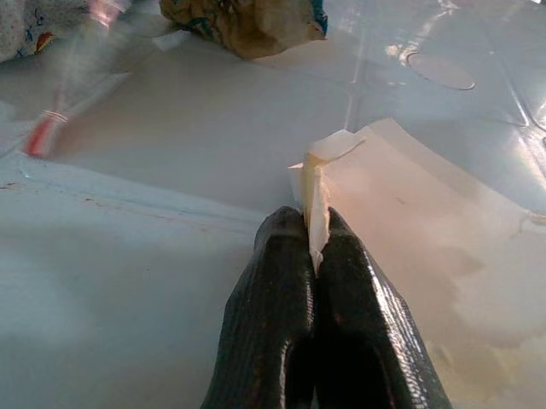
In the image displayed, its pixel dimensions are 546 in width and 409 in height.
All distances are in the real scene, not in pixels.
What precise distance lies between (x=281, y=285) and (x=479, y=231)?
0.088 m

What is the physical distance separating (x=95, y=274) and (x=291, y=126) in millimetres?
91

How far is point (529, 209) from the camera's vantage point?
139 millimetres

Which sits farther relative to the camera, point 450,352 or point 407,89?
point 407,89

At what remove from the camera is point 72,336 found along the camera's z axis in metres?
0.079

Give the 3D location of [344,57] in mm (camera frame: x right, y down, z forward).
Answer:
(43, -82, 201)

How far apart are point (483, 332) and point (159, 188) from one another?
0.099 meters

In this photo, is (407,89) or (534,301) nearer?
(534,301)

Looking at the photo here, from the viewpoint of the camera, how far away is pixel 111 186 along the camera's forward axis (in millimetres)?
108

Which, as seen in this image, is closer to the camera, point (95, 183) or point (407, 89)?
point (95, 183)

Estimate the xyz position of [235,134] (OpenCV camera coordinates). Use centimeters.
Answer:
(-1.4, -2.5, 13.4)

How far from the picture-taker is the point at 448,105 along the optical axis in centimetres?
19.1

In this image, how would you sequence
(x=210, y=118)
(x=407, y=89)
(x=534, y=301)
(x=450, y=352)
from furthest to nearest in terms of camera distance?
1. (x=407, y=89)
2. (x=210, y=118)
3. (x=534, y=301)
4. (x=450, y=352)

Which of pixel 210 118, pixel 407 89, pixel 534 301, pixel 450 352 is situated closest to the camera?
pixel 450 352

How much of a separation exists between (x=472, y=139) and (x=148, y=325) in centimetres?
16.4

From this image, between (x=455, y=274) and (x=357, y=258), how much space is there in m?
0.056

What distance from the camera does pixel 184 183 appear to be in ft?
0.372

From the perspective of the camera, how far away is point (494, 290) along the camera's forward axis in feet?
0.327

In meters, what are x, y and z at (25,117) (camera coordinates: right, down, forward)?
(-0.086, -0.029, 0.121)

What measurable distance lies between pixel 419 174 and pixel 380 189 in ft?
0.077

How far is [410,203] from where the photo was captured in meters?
0.120

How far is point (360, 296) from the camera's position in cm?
6.5

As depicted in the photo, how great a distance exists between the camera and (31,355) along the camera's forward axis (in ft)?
0.250
